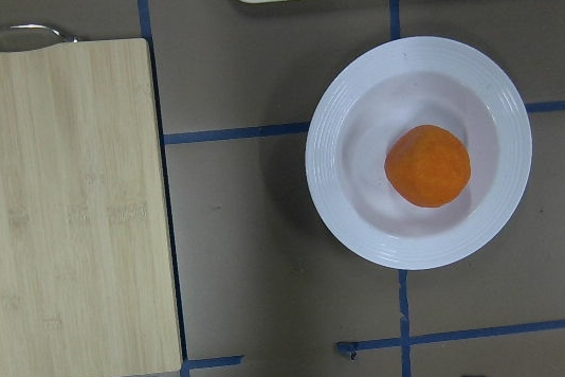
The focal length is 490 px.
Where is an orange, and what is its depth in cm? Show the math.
Pixel: (427, 166)
Edges: (397, 141), (460, 191)
Apparent size = sqrt((460 - 397)**2 + (191 - 141)**2) = 80 px
Real size ~ 7.3 cm
Distance = focal length * real size / apparent size = 490 * 7.3 / 80 = 44.7 cm
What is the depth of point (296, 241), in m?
0.510
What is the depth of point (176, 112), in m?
0.480
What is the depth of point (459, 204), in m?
0.498
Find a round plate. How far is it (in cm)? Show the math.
Pixel: (414, 82)
Edges: (418, 37), (418, 268)
Apparent size = 268 - 37 = 231 px
Real size ~ 22.1 cm
Distance = focal length * real size / apparent size = 490 * 22.1 / 231 = 46.9 cm
